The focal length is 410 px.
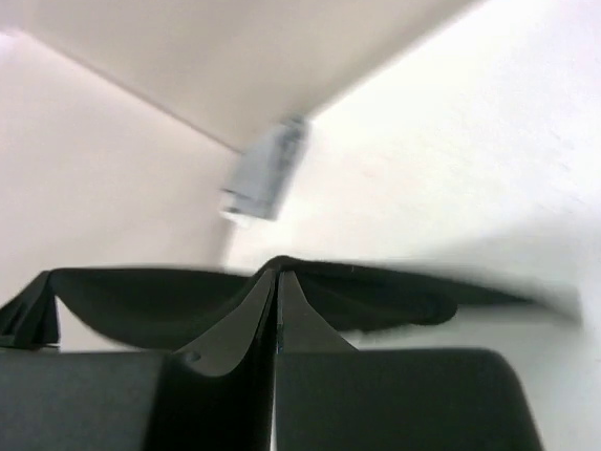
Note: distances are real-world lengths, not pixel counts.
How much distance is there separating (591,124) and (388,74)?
335 millimetres

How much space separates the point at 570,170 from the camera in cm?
37.7

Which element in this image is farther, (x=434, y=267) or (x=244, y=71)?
(x=244, y=71)

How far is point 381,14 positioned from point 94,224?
671 mm

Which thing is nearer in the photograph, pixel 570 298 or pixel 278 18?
pixel 570 298

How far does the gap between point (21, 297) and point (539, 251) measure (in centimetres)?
53.1

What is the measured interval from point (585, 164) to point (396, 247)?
21.2cm

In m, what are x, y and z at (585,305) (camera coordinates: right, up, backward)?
(0.228, -0.064, -0.330)

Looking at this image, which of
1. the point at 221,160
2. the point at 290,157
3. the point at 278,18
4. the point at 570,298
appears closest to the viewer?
the point at 570,298

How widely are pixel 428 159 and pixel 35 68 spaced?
2.648 feet

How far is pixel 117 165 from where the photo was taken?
89.8cm

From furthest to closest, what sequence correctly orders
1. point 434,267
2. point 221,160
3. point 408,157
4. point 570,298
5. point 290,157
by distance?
1. point 221,160
2. point 290,157
3. point 408,157
4. point 434,267
5. point 570,298

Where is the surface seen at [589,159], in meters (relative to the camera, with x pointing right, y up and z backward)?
(0.257, 0.058, -0.367)

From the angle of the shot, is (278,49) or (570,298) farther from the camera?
(278,49)

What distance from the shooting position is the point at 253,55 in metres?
0.77

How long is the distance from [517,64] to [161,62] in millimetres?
649

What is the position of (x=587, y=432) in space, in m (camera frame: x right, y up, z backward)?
(0.208, -0.150, -0.300)

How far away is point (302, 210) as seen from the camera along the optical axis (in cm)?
70.5

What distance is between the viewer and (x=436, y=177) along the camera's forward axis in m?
0.50

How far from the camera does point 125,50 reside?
31.49 inches

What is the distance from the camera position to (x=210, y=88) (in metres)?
0.87

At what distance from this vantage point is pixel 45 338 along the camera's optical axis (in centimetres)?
44.9

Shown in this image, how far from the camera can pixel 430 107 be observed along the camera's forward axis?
21.68 inches
